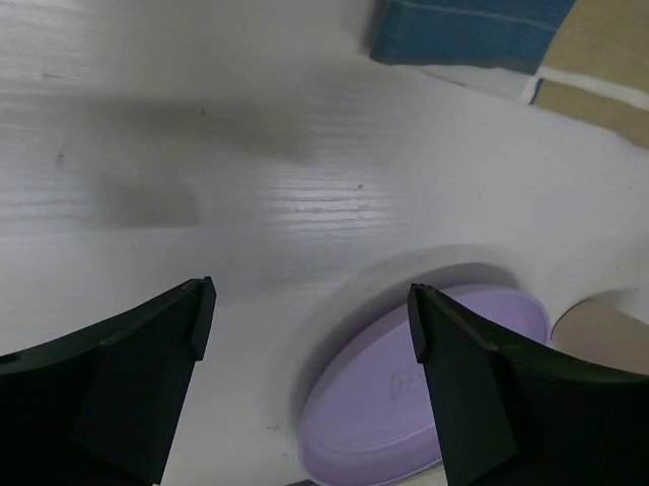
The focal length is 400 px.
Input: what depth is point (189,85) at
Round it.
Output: Point (189,85) is at a depth of 0.14 metres.
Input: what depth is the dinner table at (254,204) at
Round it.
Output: The dinner table at (254,204) is at a depth of 0.17 metres.
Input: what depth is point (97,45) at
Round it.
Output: Point (97,45) is at a depth of 0.12 metres.
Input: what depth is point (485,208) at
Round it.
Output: Point (485,208) is at a depth of 0.23 metres.
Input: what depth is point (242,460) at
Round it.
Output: Point (242,460) is at a depth of 0.28 metres.
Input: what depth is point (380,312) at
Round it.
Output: Point (380,312) is at a depth of 0.25 metres.
